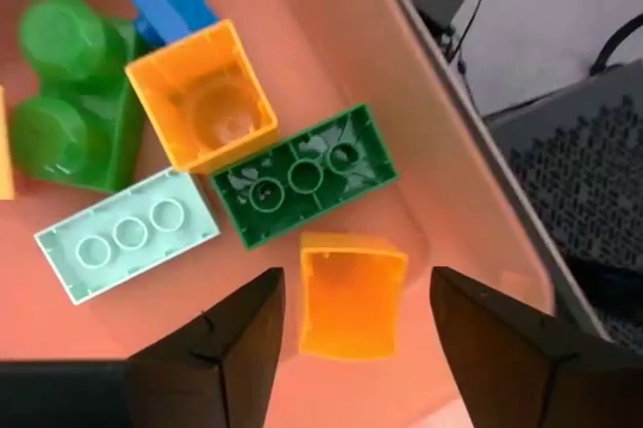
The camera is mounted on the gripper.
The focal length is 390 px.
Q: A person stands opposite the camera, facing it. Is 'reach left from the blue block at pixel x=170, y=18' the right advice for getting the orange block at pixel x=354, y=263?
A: Yes
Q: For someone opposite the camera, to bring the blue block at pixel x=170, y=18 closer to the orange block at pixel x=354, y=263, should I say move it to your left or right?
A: Left
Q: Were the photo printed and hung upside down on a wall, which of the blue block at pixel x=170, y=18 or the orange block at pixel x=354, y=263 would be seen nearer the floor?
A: The blue block
